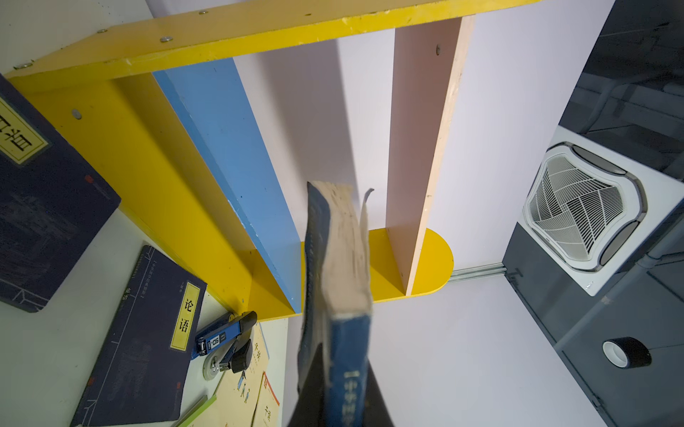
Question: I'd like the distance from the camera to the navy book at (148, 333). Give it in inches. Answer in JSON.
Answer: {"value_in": 12.4}

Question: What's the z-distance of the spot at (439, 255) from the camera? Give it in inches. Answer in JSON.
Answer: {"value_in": 23.7}

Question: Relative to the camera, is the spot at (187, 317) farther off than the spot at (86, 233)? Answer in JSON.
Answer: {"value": true}

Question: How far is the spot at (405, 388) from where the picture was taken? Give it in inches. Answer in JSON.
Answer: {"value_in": 31.1}

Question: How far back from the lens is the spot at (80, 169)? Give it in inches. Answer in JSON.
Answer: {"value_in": 10.2}

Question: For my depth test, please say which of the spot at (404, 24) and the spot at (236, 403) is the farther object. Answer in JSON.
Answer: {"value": "spot at (236, 403)"}

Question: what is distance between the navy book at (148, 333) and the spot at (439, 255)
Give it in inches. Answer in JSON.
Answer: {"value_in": 23.0}

